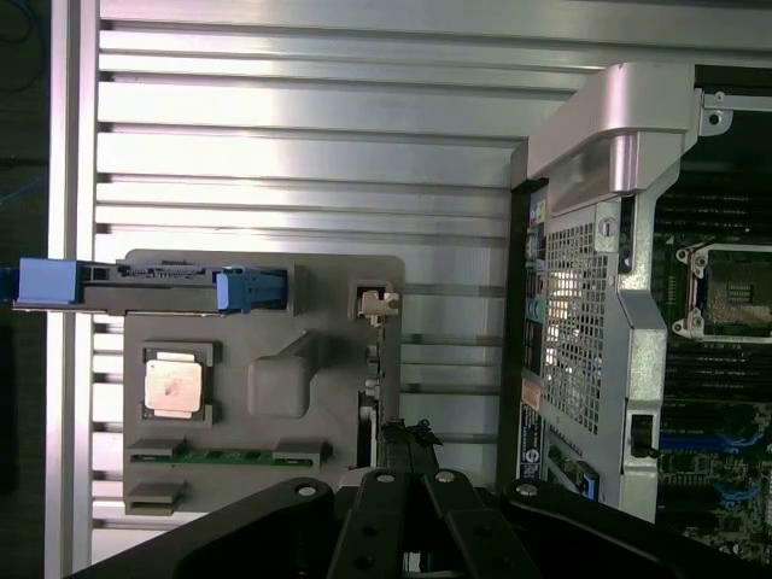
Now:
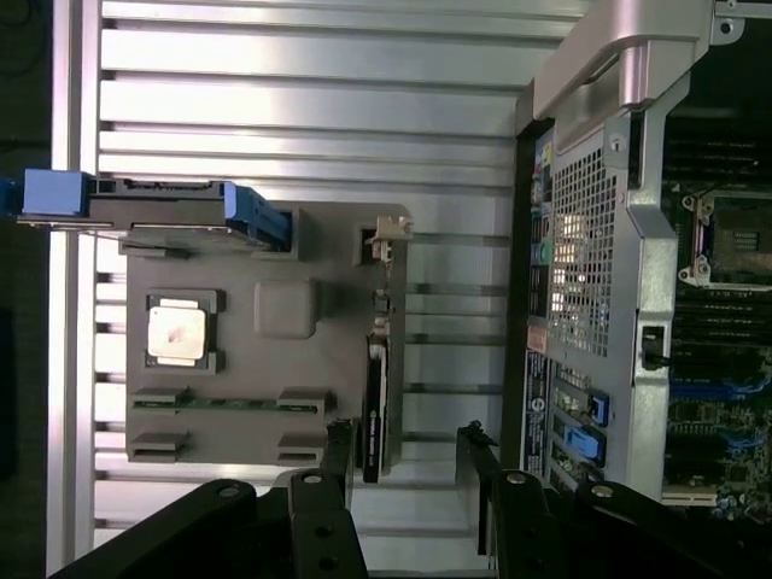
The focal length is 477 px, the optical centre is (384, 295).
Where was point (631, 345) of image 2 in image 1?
[620, 432]
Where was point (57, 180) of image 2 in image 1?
[51, 268]
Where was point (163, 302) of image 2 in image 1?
[160, 355]
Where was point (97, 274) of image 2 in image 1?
[94, 324]
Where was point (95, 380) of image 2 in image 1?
[93, 430]
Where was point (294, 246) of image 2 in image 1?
[290, 302]
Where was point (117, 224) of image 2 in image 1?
[111, 311]
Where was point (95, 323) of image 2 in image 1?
[93, 373]
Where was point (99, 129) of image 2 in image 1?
[96, 181]
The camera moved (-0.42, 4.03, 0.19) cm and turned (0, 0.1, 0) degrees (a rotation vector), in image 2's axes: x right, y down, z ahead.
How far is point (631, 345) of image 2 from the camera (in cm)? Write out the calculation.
In image 1: (620, 432)
Lens distortion: small
Corrected for the turn = (620, 432) rotated by (0, -0.1, 0) degrees = (619, 432)
Disparity in y = 432 - 345 = 87 px
Pixels from centre = 432 - 295 = 137 px
Depth = (focal length * move down - pixels from centre * move ahead) / disparity = (477 * 4.03 - 137 * 0.19) / 87 = (1922.31 - 26.03) / 87 = 1896.28 / 87 = 21.8 cm
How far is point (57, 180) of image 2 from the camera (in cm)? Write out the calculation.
In image 1: (51, 268)
Lens distortion: small
Corrected for the turn = (51, 268) rotated by (0, -0.1, 0) degrees = (50, 268)
Disparity in y = 268 - 180 = 88 px
Pixels from centre = 268 - 295 = -27 px
Depth = (focal length * move down - pixels from centre * move ahead) / disparity = (477 * 4.03 - (-27) * 0.19) / 88 = (1922.31 - (-5.13)) / 88 = 1927.44 / 88 = 21.9 cm
